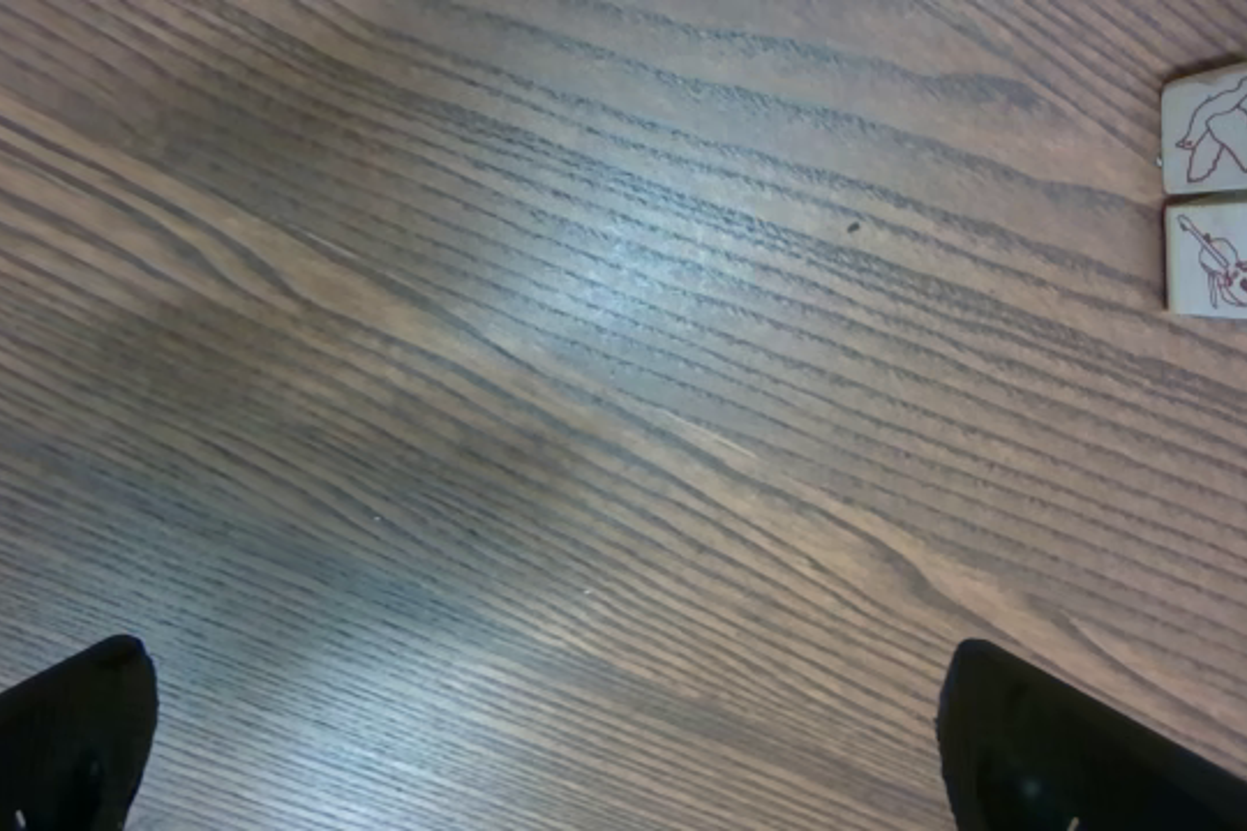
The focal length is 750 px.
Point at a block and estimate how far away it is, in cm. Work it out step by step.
Location: (1213, 102)
Edges: (1216, 70), (1216, 190)
Size in the image = 190 - 70 = 120 px
Physical size ≈ 2.9 cm
Distance = focal length × physical size / size in the image = 750 × 2.9 / 120 = 18.1 cm
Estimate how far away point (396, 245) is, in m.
0.183
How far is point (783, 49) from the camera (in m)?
0.185
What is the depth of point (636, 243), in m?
0.191
